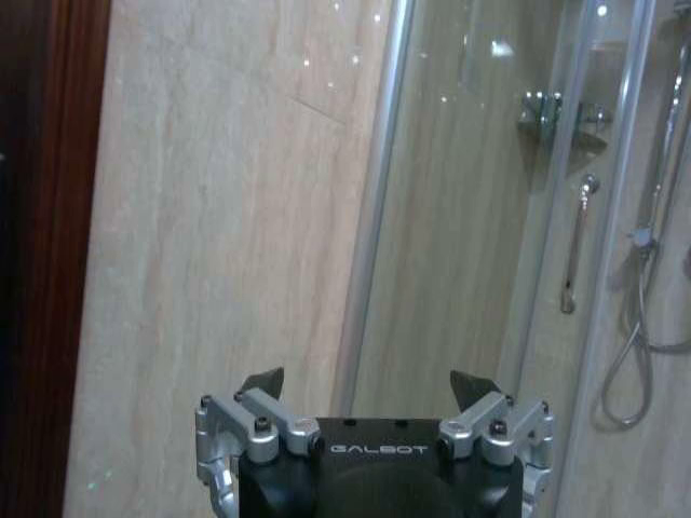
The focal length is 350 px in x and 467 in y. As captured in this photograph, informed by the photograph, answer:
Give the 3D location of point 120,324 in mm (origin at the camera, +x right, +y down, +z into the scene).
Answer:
(-366, 75, 559)

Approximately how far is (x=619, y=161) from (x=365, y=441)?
21.25 inches

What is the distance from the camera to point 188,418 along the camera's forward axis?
64.6 centimetres

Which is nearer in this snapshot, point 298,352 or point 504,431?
point 504,431

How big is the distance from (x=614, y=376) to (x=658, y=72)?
2.297 ft

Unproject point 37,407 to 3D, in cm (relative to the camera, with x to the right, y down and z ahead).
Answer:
(-43.4, 15.2, 48.9)

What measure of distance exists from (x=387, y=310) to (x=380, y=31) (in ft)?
1.535

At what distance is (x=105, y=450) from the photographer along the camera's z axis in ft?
1.868

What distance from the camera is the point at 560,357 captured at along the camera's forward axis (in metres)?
0.551

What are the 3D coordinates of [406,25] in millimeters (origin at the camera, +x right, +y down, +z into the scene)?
(120, -391, 787)

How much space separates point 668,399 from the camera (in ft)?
3.320

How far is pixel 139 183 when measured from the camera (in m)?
0.551

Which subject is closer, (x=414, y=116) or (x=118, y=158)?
(x=118, y=158)

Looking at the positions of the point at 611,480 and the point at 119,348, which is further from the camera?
the point at 611,480

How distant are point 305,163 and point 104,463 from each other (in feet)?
1.714

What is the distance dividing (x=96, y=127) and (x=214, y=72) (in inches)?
7.53

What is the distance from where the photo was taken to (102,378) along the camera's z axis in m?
0.554

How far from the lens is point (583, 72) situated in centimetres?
53.5

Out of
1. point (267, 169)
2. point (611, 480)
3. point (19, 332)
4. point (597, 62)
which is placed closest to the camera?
point (19, 332)

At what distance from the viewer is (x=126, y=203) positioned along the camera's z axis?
1.785 ft

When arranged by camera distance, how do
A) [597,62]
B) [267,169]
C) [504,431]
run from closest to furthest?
[504,431] → [597,62] → [267,169]

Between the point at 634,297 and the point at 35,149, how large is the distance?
1.423 meters

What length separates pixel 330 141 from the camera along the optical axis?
2.494 ft
